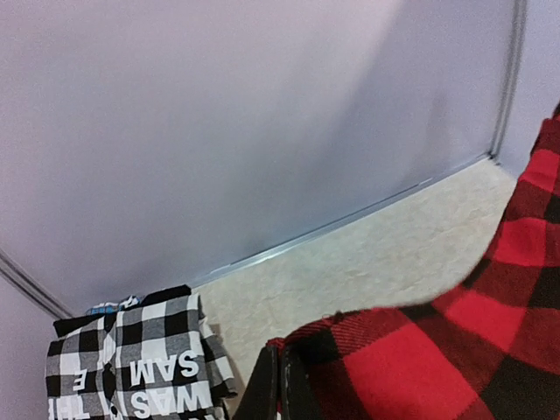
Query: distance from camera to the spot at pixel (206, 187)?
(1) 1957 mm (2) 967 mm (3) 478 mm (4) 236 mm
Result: 3
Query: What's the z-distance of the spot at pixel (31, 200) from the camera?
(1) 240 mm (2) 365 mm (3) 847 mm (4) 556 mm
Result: 2
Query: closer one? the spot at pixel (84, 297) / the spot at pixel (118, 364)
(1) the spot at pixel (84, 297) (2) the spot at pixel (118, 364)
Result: 2
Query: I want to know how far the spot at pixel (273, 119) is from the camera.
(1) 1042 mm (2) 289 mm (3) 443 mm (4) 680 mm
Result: 3
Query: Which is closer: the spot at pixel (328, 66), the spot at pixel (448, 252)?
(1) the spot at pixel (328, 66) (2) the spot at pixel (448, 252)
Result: 1
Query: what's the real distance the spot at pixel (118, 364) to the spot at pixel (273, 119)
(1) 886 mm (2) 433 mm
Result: 2
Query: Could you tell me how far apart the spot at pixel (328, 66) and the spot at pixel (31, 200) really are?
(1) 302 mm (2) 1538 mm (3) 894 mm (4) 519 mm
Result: 4
